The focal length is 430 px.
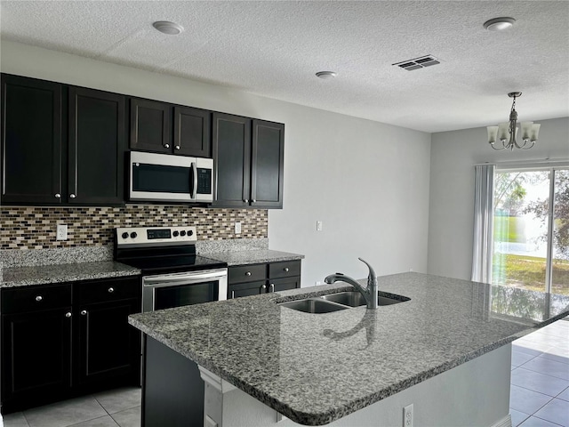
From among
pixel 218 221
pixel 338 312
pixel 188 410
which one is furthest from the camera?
pixel 218 221

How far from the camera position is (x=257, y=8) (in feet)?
8.04

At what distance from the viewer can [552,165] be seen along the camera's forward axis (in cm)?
537

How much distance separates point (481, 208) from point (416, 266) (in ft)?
4.13

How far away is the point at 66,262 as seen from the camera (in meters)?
3.29

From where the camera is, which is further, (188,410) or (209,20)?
(209,20)

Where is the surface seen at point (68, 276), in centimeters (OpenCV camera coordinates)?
(-138, 40, 278)

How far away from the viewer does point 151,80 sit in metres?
3.73

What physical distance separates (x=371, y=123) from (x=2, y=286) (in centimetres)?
451

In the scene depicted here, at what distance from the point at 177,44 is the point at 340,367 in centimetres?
256

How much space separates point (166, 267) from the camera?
3160 mm

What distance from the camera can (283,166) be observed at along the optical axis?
4.28 meters

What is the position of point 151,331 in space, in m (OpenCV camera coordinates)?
(-0.52, 0.46, 1.68)

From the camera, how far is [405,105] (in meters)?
4.78

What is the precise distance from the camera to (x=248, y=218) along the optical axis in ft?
14.6

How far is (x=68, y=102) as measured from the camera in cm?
298

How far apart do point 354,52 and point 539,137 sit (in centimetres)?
356

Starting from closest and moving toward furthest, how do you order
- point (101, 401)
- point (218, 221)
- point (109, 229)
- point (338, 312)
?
1. point (338, 312)
2. point (101, 401)
3. point (109, 229)
4. point (218, 221)

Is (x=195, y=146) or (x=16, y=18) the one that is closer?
(x=16, y=18)

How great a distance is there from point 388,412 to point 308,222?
3.23 m

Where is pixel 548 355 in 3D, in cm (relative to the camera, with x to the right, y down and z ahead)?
(254, 136, 417)

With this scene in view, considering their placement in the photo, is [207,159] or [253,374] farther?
[207,159]

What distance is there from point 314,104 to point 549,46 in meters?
2.38
